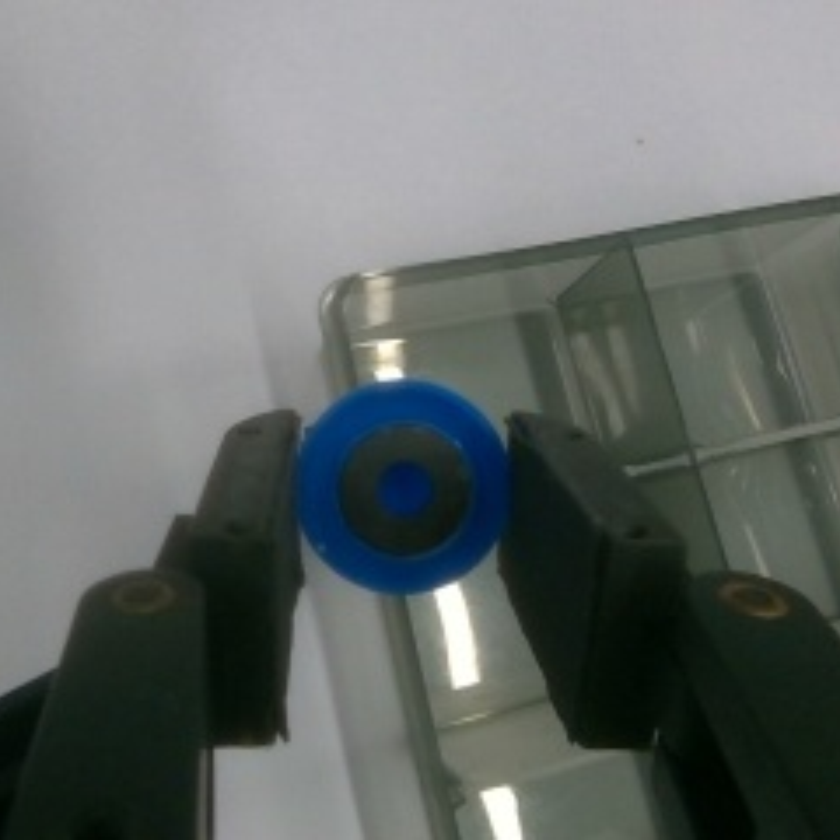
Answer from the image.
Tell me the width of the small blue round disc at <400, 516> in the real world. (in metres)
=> 0.024 metres
